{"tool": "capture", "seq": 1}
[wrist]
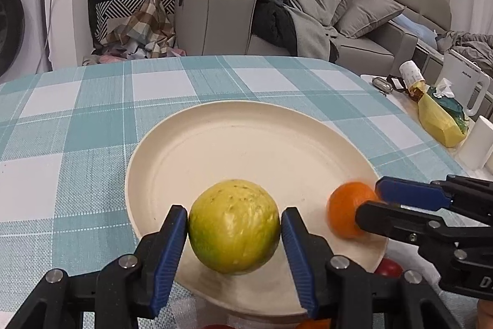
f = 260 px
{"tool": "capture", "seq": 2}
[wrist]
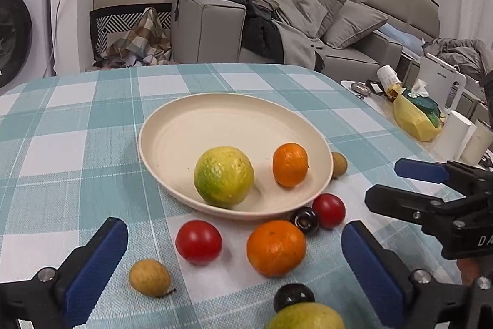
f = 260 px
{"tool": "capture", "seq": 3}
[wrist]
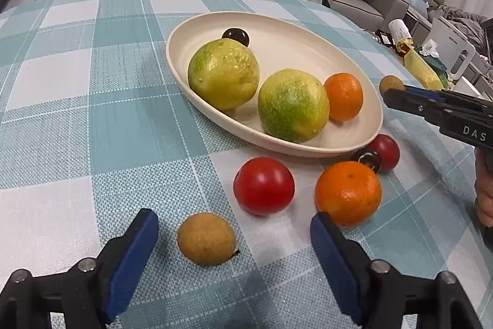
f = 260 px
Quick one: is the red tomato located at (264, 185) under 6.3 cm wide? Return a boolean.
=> True
